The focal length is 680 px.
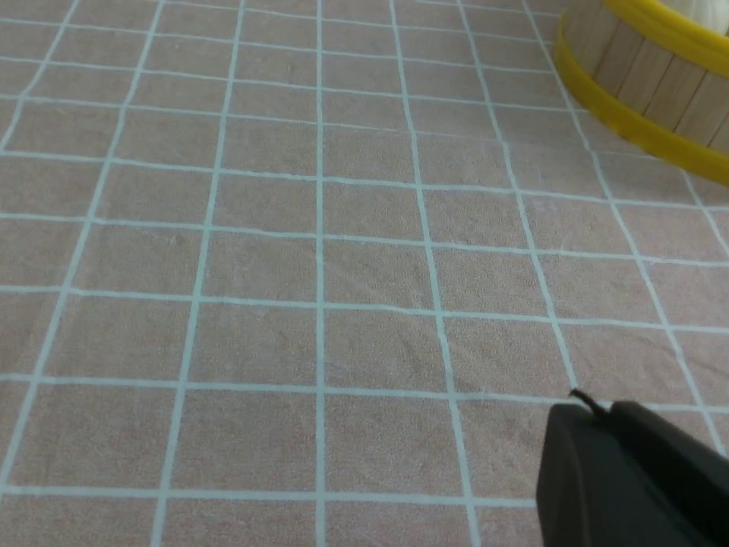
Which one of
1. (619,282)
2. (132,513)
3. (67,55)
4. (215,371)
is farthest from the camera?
(67,55)

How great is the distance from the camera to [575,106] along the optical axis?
1.310 feet

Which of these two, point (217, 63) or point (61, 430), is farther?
point (217, 63)

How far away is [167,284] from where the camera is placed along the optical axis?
26.3cm

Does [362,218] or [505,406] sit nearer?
[505,406]

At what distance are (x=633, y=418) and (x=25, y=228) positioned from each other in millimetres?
245

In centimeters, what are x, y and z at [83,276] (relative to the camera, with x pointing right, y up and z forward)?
(-10.7, -0.1, 25.9)

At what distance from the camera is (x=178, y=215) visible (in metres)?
0.290

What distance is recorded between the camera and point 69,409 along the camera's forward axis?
8.65 inches

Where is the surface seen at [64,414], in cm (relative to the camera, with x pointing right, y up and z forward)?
(-9.7, -4.6, 21.9)

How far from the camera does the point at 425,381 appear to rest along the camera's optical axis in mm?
249

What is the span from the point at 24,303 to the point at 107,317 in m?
0.030

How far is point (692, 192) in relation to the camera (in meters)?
0.357

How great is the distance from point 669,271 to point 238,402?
0.200 meters

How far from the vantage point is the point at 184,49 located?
0.382 metres

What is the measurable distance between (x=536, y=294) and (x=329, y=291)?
87 millimetres

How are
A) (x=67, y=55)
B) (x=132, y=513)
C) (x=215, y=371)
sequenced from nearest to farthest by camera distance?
(x=132, y=513)
(x=215, y=371)
(x=67, y=55)

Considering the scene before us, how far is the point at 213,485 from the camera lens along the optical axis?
21.0 cm

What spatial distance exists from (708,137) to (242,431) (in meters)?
0.279

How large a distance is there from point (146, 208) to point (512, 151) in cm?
18.6

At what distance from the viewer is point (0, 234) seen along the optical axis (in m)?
0.268

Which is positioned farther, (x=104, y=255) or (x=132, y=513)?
(x=104, y=255)

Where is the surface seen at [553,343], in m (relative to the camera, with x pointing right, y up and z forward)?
(0.074, -0.027, 0.272)
